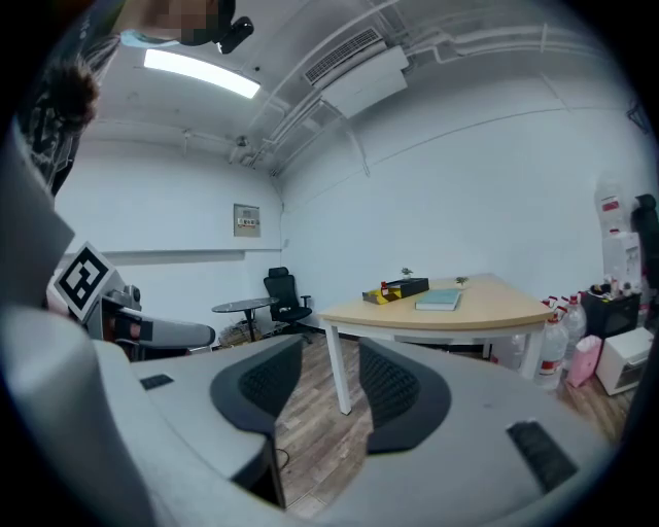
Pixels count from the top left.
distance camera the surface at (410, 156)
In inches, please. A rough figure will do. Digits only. 54
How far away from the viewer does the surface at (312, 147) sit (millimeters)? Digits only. 2330
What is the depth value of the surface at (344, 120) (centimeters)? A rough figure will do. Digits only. 173
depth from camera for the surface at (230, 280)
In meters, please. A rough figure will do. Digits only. 2.16
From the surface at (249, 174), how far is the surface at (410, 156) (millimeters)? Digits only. 2664
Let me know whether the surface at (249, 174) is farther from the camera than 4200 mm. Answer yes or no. No
